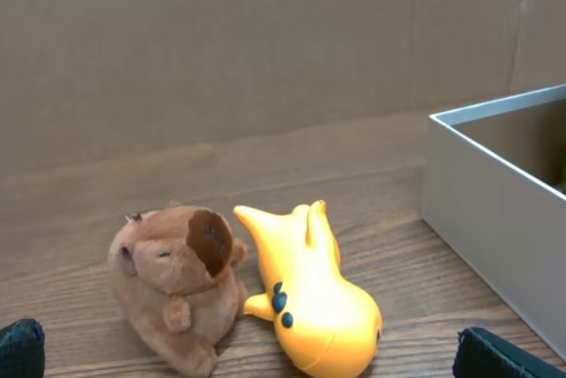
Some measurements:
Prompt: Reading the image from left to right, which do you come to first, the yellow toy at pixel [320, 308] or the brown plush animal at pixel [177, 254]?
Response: the brown plush animal

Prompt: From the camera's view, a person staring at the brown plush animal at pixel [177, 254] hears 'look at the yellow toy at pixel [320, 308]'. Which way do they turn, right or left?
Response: right

